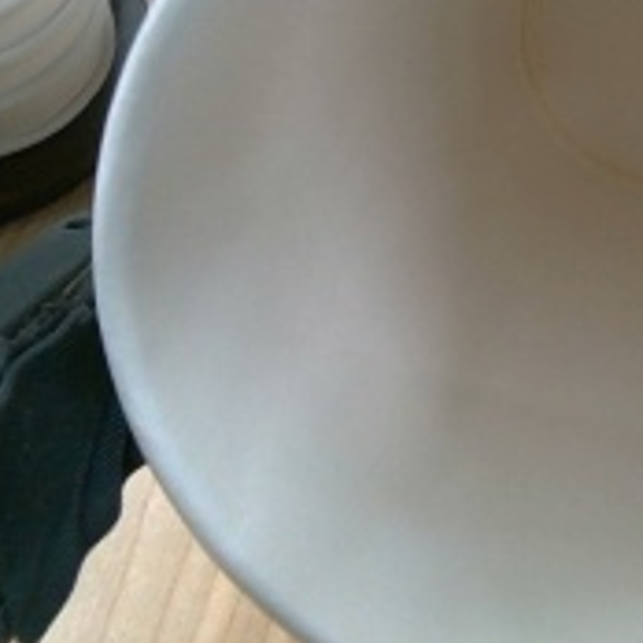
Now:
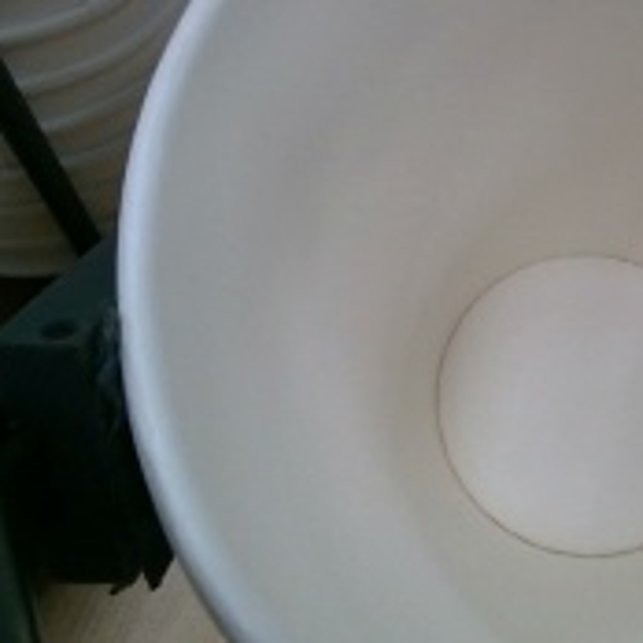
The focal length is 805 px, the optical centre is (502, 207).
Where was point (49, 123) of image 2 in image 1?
out of view
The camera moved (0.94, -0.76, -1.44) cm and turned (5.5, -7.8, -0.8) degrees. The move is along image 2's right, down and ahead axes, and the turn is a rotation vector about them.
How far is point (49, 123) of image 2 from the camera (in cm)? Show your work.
In image 1: out of view, so can't triangulate
Estimated depth ~ 16.2 cm
